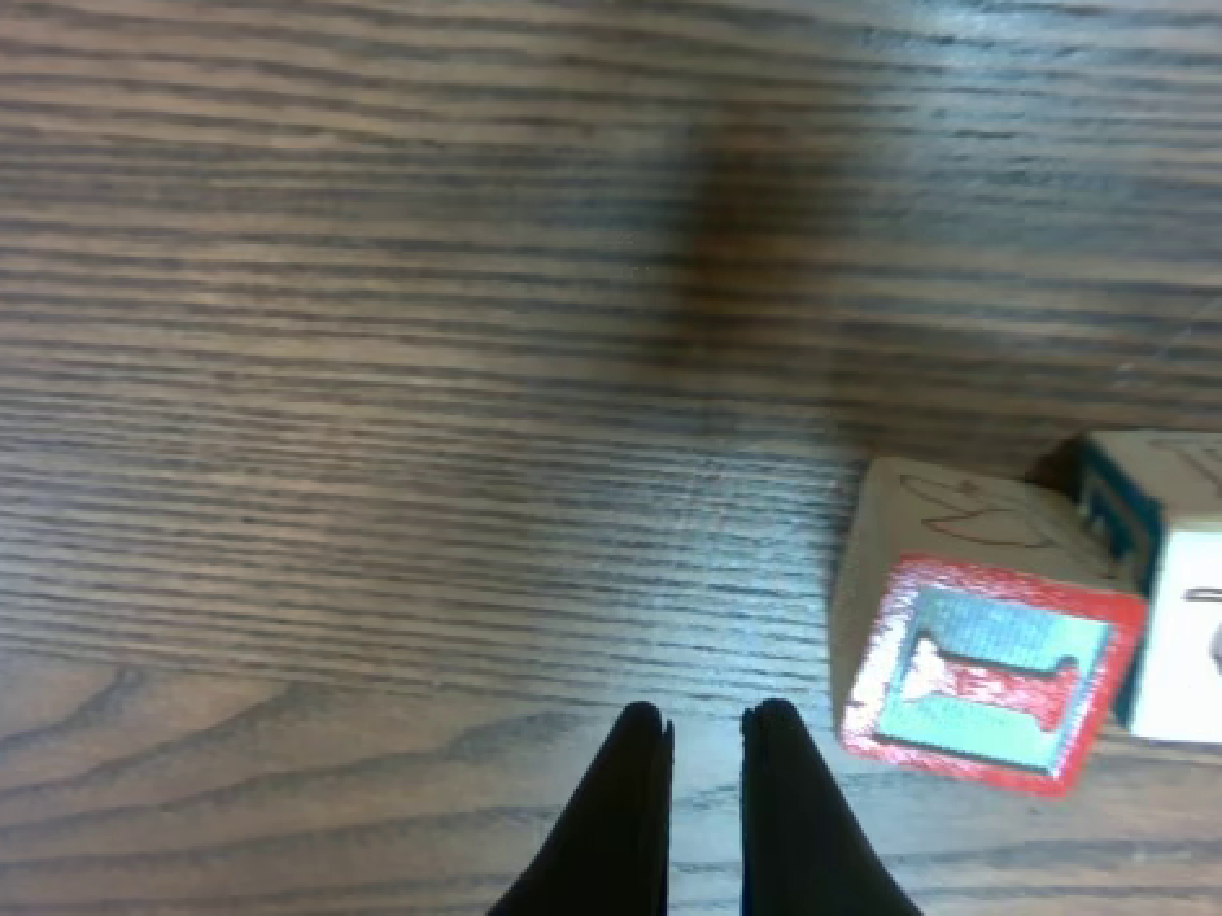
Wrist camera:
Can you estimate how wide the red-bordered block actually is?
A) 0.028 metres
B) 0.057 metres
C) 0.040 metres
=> A
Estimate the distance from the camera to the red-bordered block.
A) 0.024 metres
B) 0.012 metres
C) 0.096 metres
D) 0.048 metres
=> C
